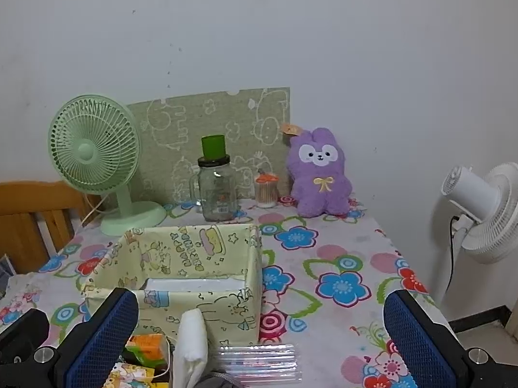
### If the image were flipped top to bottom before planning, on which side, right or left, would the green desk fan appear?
left

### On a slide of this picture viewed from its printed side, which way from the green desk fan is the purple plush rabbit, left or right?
right

